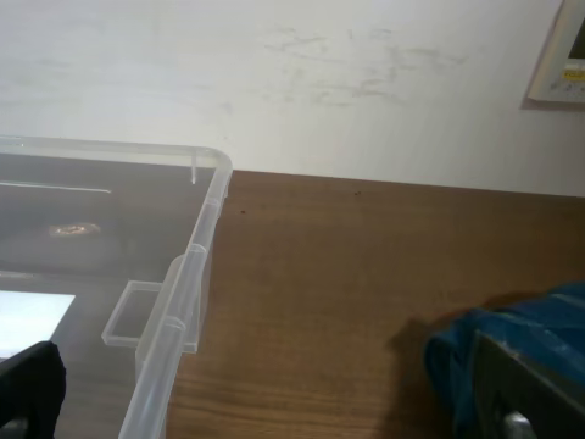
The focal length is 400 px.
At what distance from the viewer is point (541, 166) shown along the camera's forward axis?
0.64m

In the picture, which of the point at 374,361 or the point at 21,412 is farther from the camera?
the point at 374,361

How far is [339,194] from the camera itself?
58.8 centimetres

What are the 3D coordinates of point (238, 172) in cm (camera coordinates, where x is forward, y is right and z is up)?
(61.9, -8.6, 7.4)

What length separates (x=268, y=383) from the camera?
0.29 meters

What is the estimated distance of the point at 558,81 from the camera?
56.6 centimetres

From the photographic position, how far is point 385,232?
1.657 feet

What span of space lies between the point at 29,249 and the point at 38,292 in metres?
0.04

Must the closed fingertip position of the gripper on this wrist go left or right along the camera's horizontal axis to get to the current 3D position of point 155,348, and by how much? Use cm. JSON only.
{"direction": "left", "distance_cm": 4.2}

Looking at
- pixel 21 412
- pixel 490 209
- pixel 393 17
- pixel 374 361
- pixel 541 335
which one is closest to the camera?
pixel 21 412

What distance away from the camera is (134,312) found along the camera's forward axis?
32.7cm

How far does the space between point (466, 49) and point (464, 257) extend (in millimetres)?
287

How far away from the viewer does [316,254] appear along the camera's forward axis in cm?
44.7

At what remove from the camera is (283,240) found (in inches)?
18.19

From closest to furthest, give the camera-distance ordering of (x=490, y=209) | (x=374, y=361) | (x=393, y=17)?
(x=374, y=361) < (x=393, y=17) < (x=490, y=209)

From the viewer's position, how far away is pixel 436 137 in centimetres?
61.3

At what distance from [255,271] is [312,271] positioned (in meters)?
0.06

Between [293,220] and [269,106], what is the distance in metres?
0.19

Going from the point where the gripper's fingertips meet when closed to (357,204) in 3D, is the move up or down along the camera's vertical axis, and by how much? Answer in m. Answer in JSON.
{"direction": "up", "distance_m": 0.056}

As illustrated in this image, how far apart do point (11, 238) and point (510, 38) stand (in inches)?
25.01

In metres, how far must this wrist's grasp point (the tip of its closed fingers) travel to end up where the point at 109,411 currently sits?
0.21

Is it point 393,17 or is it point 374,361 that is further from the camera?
point 393,17

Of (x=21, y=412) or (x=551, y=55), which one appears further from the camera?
(x=551, y=55)

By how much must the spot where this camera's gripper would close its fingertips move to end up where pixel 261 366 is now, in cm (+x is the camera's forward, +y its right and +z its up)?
(20.9, -1.4, -7.8)

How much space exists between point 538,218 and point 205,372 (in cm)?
51.3

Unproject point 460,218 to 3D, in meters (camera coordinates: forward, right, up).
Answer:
(0.560, 0.225, 0.001)

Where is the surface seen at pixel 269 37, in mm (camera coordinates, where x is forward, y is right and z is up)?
(540, -32, 250)
